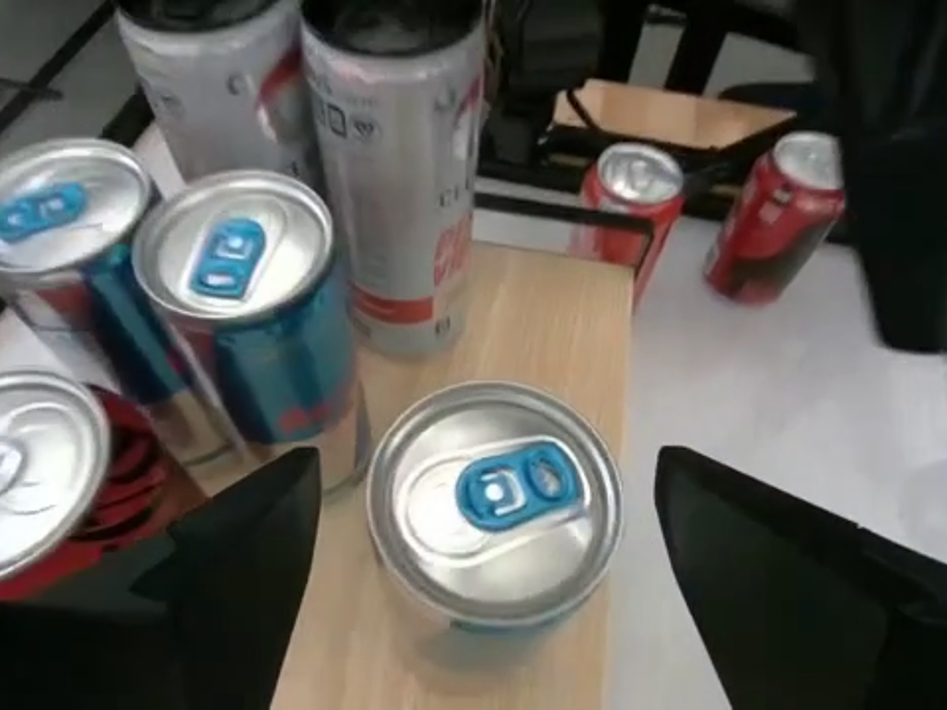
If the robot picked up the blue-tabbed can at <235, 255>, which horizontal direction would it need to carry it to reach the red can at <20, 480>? left
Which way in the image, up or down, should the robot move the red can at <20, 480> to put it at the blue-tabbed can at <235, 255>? up
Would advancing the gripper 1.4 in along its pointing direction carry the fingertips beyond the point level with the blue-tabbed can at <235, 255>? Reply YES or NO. NO
